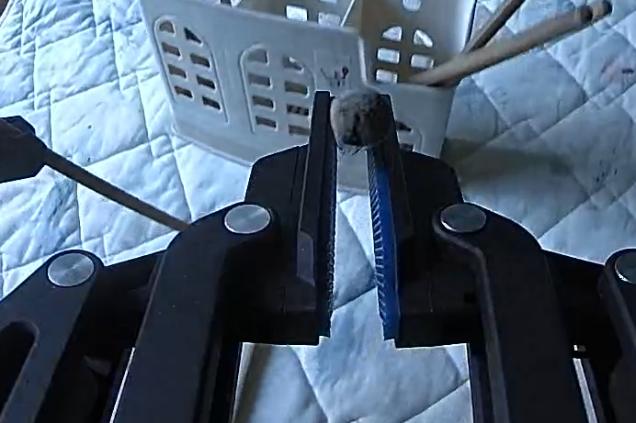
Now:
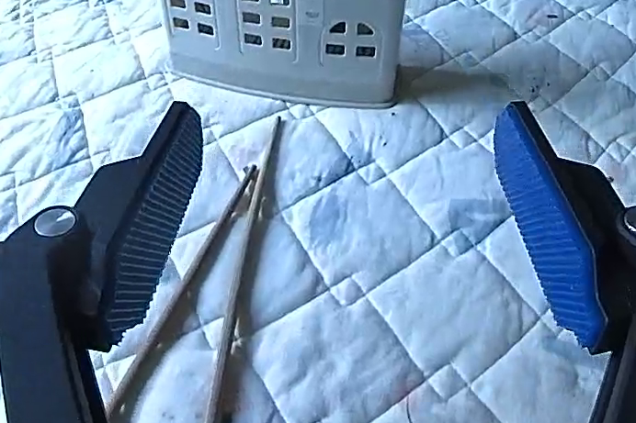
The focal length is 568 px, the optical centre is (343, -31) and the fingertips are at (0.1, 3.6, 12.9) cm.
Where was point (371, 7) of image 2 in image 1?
[411, 105]
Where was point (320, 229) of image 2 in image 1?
[329, 361]
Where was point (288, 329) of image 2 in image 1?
out of view
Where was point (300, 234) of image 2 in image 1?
[307, 365]
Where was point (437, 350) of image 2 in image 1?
out of view
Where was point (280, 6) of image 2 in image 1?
[297, 95]
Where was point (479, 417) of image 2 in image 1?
out of view
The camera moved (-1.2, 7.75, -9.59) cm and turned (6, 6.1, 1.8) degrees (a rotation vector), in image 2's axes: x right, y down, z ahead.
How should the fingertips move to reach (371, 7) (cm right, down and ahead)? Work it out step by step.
Same point in image 1: (411, 105)
Lens distortion: small
Corrected for the turn = (411, 105) rotated by (-6, -6.1, -1.8) degrees = (357, 167)
Disparity in y = 167 - 7 = 160 px
Pixels from centre = 167 - (-31) = 198 px
Depth = (focal length · move down - pixels from centre · move ahead) / disparity = (568 · 7.75 - 198 · (-9.59)) / 160 = (4402 - (-1898.82)) / 160 = 6300.82 / 160 = 39.4 cm
Right of the camera = (x - centre x) · depth / focal length = (371 - 343) · 39.4 / 568 = 1.9 cm
Down from the camera = (y - centre y) · depth / focal length = (7 - (-31)) · 39.4 / 568 = 2.6 cm
From the fingertips = (right, down, depth) - fingertips = (1.9, 2.6, 39.4) - (0.1, 3.6, 12.9) = (1.8, -1.0, 26.5) cm
Between the fingers? no
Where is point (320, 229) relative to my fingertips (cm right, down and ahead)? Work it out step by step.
Same point in image 1: (329, 361)
Lens distortion: too large to triangulate
Depth ≈ 32.5 cm
Right of the camera ≈ -1.4 cm
Down from the camera ≈ 16.1 cm
From the fingertips = (right, down, depth) - fingertips = (-1.4, 16.1, 32.5) - (0.1, 3.6, 12.9) = (-1.5, 12.5, 19.6) cm
Between the fingers? no
